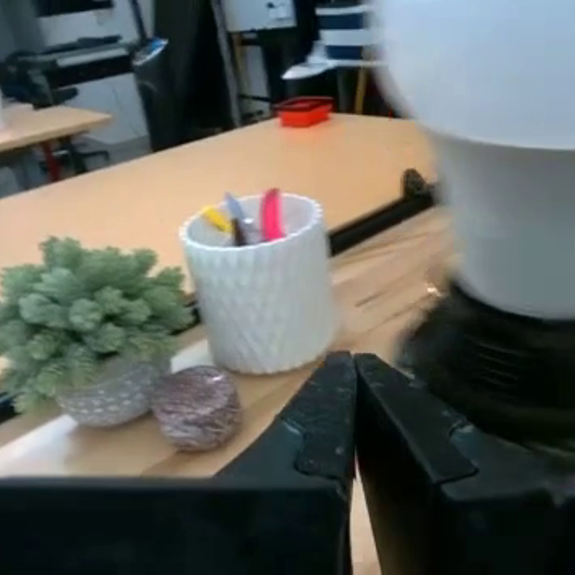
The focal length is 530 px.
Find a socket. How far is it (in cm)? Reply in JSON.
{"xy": [528, 373], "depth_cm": 9.4}
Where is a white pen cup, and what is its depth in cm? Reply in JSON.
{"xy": [256, 284], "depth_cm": 40.7}
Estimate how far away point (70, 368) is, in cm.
35.7
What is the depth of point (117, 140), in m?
3.618
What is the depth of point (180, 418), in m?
0.363
